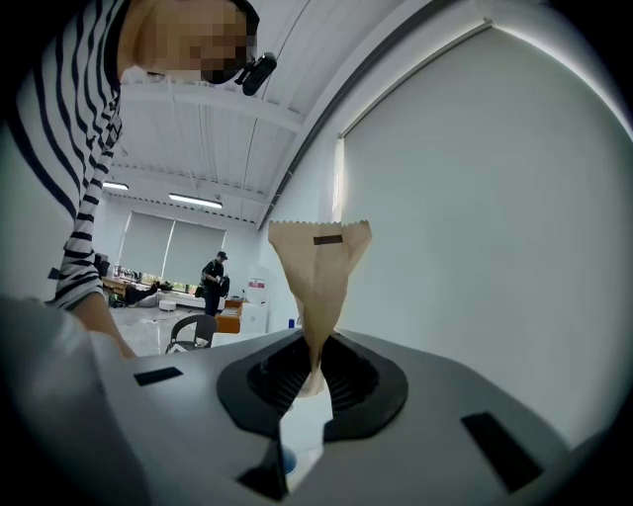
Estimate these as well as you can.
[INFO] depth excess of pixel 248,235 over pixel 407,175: 3.82 m
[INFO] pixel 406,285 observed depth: 0.53 m
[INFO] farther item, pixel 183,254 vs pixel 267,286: pixel 183,254
